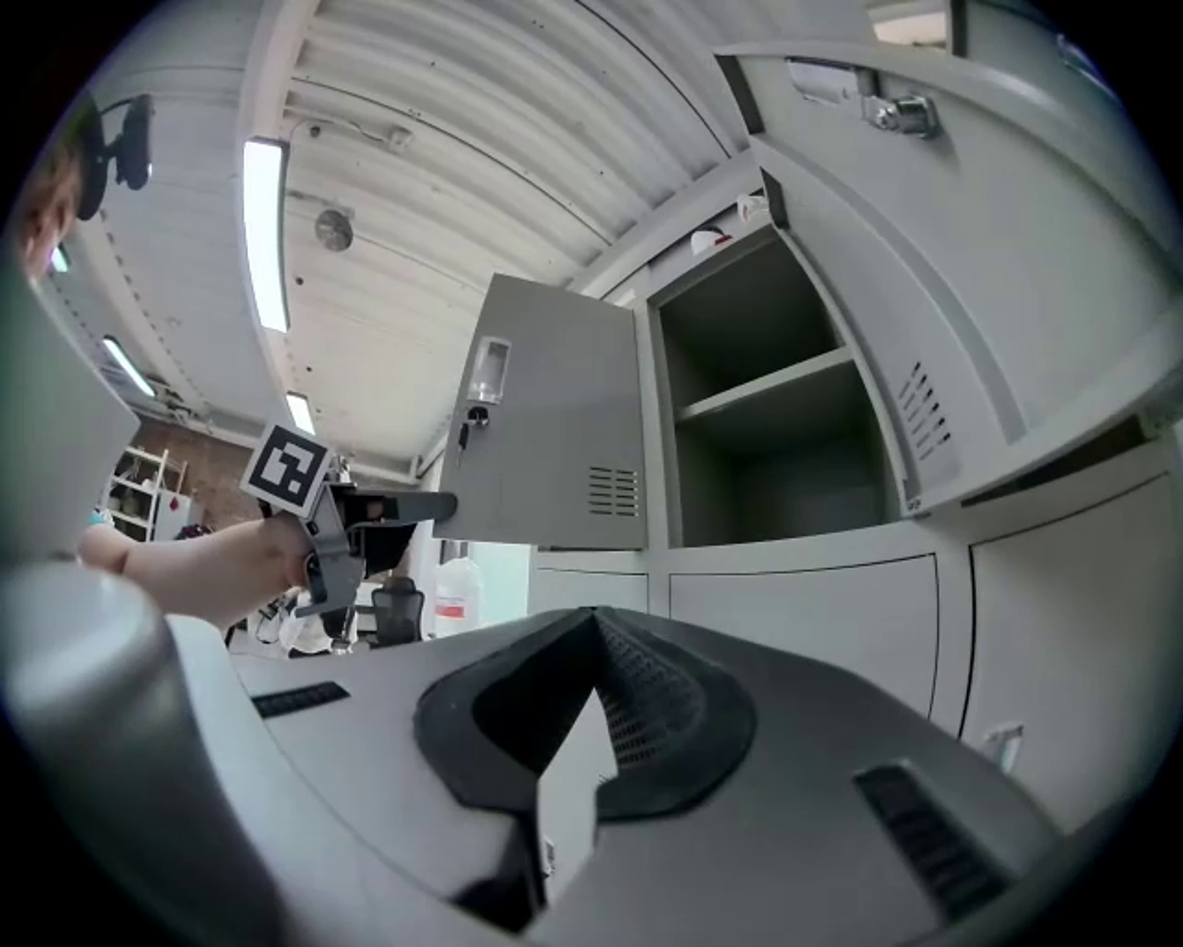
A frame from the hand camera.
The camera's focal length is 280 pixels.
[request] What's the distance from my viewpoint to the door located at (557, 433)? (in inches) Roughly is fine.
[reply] 13in
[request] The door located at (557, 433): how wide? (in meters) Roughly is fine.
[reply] 0.25m
